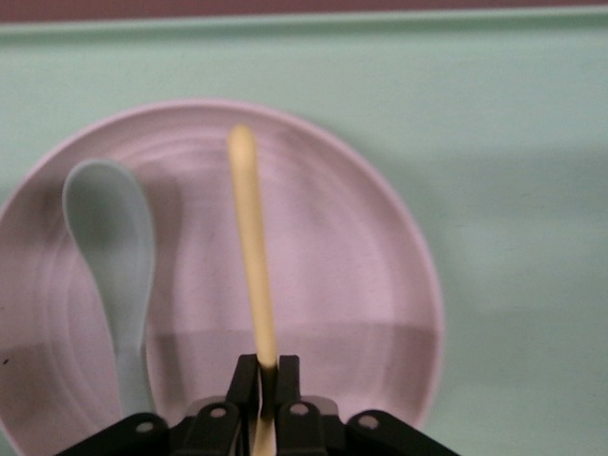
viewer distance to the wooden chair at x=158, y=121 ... not found
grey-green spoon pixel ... x=113, y=256
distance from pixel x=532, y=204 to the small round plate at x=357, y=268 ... 0.09 metres
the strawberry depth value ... not visible
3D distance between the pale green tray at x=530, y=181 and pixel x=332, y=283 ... 0.10 metres
